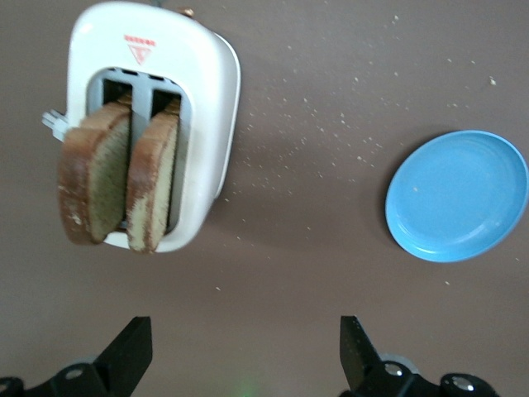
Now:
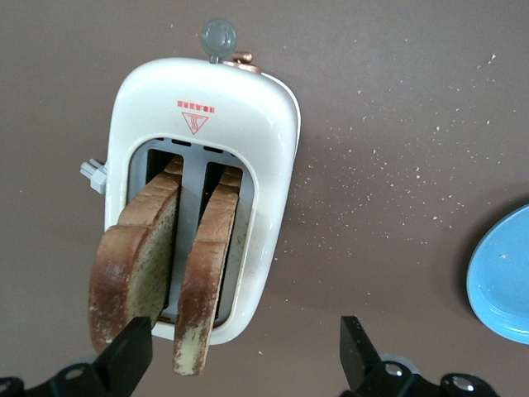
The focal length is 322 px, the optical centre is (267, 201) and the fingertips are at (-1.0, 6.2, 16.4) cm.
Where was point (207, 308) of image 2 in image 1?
[150, 183]
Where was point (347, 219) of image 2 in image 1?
[286, 161]
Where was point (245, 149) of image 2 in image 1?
[181, 75]
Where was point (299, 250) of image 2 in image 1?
[246, 190]
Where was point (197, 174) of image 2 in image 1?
[144, 99]
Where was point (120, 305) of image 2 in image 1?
[82, 184]
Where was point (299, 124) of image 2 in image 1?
[239, 75]
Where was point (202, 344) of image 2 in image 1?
[147, 214]
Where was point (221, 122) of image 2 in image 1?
[161, 54]
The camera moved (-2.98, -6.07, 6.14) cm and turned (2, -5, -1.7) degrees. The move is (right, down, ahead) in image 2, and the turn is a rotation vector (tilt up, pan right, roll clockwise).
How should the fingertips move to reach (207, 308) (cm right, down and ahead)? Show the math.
In image 1: (150, 183)
Lens distortion: small
With the camera's turn undone = (150, 183) rotated by (-2, 5, 1.7) degrees = (181, 192)
Disparity in y = 192 - 308 = -116 px
Pixels from centre = 192 - 201 = -9 px
Depth = (focal length · move down - pixels from centre · move ahead) / disparity = (322 · (-6.07) - (-9) · 6.14) / (-116) = (-1954.54 - (-55.26)) / (-116) = -1899.28 / (-116) = 16.4 cm
Right of the camera = (x - centre x) · depth / focal length = (207 - 267) · 16.4 / 322 = -3.1 cm
Down from the camera = (y - centre y) · depth / focal length = (308 - 201) · 16.4 / 322 = 5.4 cm
Offset = (right, down, depth) - fingertips = (-3.1, 5.4, 16.4) - (-1.0, 6.2, 16.4) = (-2.1, -0.8, 0.0) cm
Would closing now pinch that exact spot? yes
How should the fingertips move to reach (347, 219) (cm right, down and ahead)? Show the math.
In image 1: (286, 161)
Lens distortion: small
With the camera's turn undone = (286, 161) rotated by (-2, 5, 1.7) degrees = (315, 173)
Disparity in y = 173 - 219 = -46 px
Pixels from centre = 173 - 201 = -28 px
Depth = (focal length · move down - pixels from centre · move ahead) / disparity = (322 · (-6.07) - (-28) · 6.14) / (-46) = (-1954.54 - (-171.92)) / (-46) = -1782.62 / (-46) = 38.8 cm
Right of the camera = (x - centre x) · depth / focal length = (347 - 267) · 38.8 / 322 = 9.6 cm
Down from the camera = (y - centre y) · depth / focal length = (219 - 201) · 38.8 / 322 = 2.2 cm
Offset = (right, down, depth) - fingertips = (9.6, 2.2, 38.8) - (-1.0, 6.2, 16.4) = (10.6, -4.0, 22.4) cm
Would closing now pinch that exact spot? no
